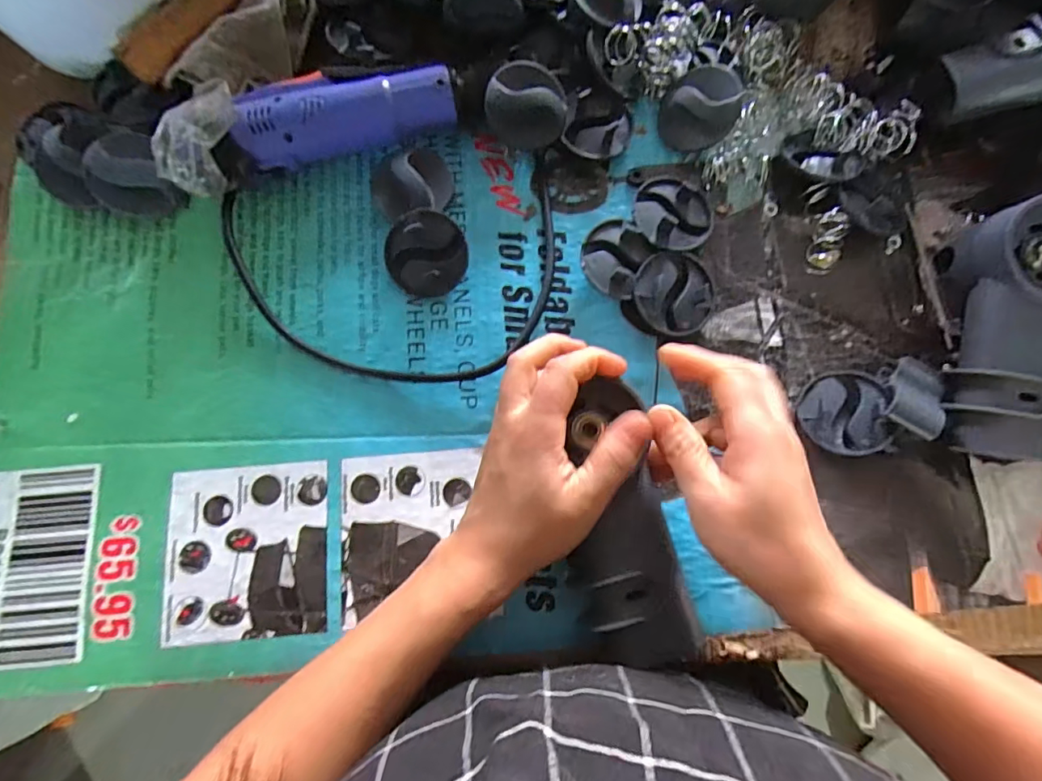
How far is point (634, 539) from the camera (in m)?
0.27
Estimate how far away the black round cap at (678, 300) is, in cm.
33.9
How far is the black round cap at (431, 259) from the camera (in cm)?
33.7
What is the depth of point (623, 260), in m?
0.33
